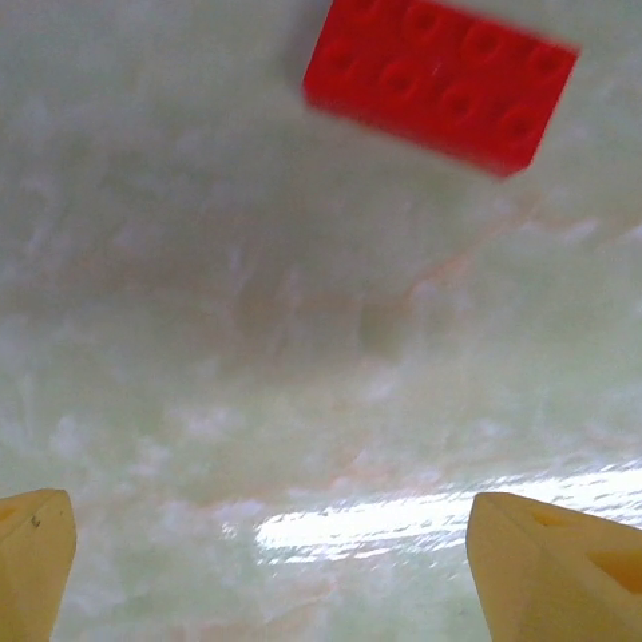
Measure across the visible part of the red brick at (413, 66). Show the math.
Real size ≈ 6.3 cm
Edges: (321, 32), (550, 117)
Size in pixels = √((550 - 321)² + (117 - 32)²) = 244 px
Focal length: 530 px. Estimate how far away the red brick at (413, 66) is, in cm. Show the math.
Distance from the camera = focal length × real size / size in pixels = 530 × 6.3 / 244 = 13.7 cm
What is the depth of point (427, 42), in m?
0.132
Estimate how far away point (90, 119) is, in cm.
16.6
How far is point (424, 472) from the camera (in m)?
0.165
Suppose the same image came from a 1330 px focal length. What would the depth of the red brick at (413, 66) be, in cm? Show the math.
Distance from the camera = focal length × real size / size in pixels = 1330 × 6.3 / 244 = 34.3 cm
